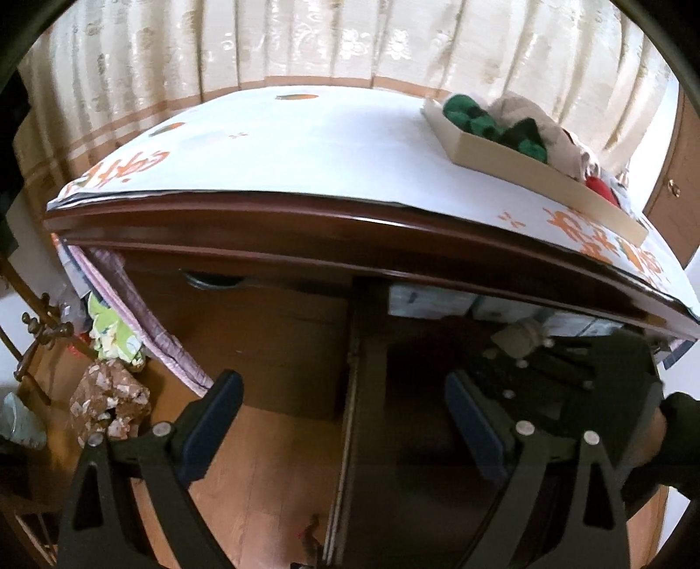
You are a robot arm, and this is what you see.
The drawer seen at x=412, y=409 sits 0.209 m from the camera.
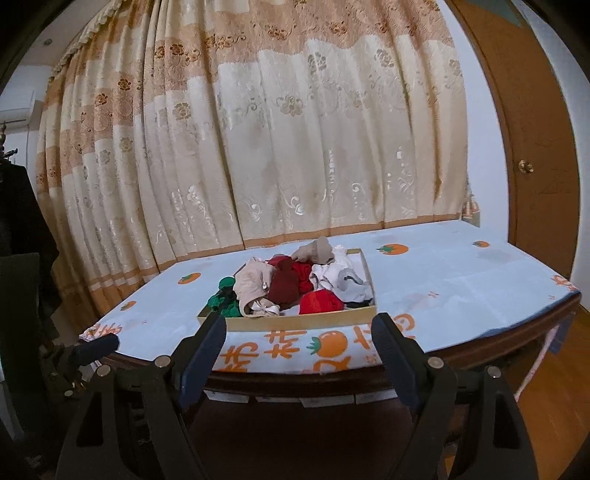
The shallow tan cardboard drawer tray seen at x=295, y=322 sits 0.333 m from the camera.
